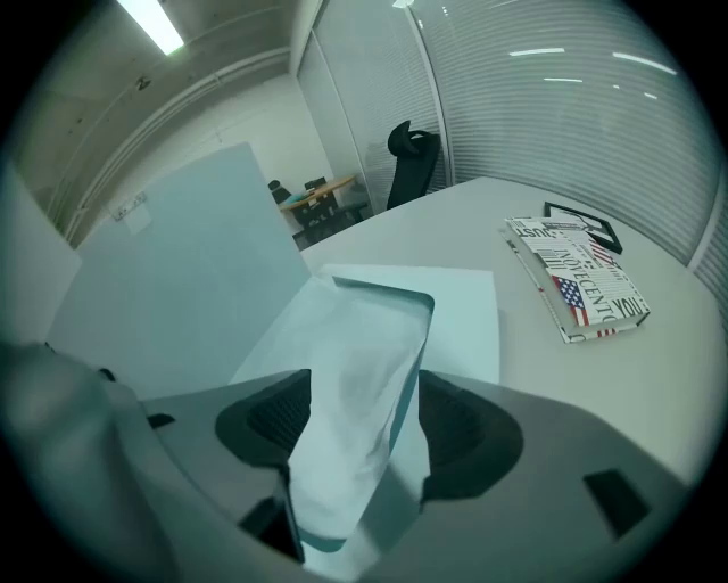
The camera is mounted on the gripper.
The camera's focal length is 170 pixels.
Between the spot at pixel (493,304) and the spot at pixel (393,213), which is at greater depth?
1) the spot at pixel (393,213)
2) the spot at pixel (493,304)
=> 1
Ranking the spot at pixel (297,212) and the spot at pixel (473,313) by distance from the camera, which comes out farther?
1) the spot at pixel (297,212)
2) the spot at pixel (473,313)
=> 1
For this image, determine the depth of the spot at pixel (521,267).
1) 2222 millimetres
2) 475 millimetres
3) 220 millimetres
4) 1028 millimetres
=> 3
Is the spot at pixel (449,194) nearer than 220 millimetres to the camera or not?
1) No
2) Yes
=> 1
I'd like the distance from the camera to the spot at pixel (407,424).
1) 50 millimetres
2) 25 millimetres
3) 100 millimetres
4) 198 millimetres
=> 3
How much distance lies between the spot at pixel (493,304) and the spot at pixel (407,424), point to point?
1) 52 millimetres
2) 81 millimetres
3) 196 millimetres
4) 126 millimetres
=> 4
